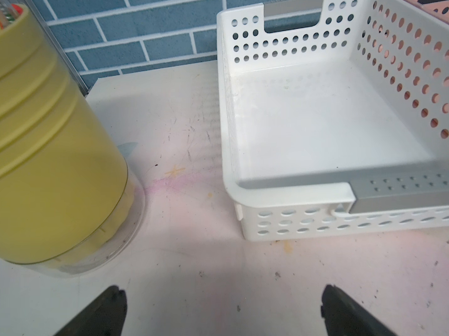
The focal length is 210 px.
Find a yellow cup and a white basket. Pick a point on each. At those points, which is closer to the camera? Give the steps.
Yellow cup: at (29, 176), depth ≈ 10.9 cm
White basket: at (344, 100), depth ≈ 27.2 cm
Comparison: 10.9 < 27.2
Answer: yellow cup
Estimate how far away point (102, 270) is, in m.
0.18
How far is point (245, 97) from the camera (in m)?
0.30
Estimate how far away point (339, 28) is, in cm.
30.7
